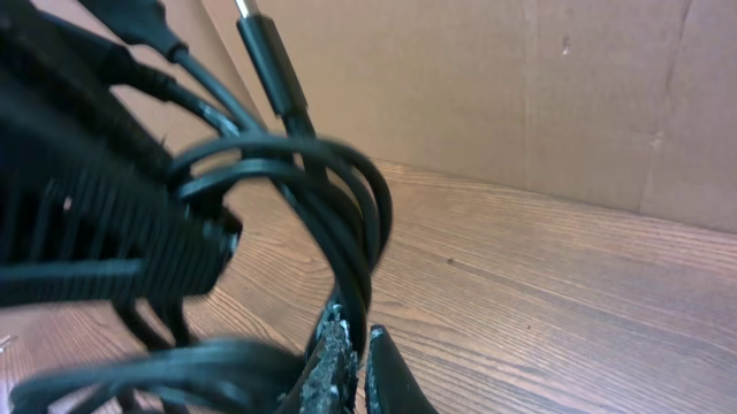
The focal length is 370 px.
sensor-to-surface at (x=605, y=101) distance ... 424mm.
closer: the surface at (x=647, y=373) or the surface at (x=101, y=267) ... The surface at (x=101, y=267).
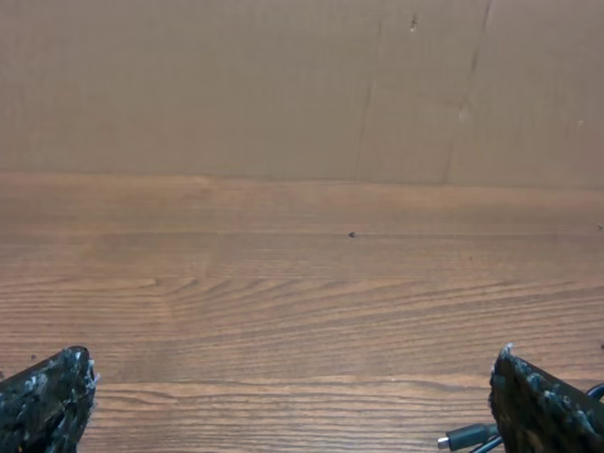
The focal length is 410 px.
sensor-to-surface at (x=20, y=45) distance ... 515mm.
closer: the surface at (x=217, y=181) or the surface at (x=37, y=251) ... The surface at (x=37, y=251).
